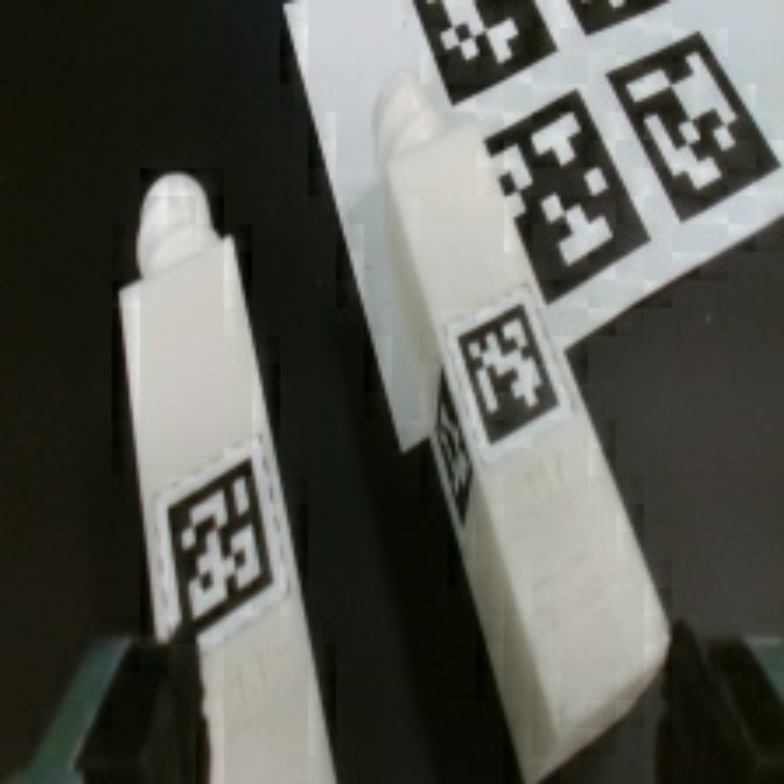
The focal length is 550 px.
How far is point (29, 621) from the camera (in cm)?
15.0
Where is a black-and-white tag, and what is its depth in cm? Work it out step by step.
Pixel: (222, 558)
Edge pixels: (161, 555), (279, 537)
Apparent size = sqrt((279 - 161)^2 + (555 - 537)^2) = 119 px
True size ≈ 2.6 cm
Depth = focal length * true size / apparent size = 550 * 2.6 / 119 = 12.0 cm
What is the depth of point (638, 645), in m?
0.120
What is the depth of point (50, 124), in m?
0.208
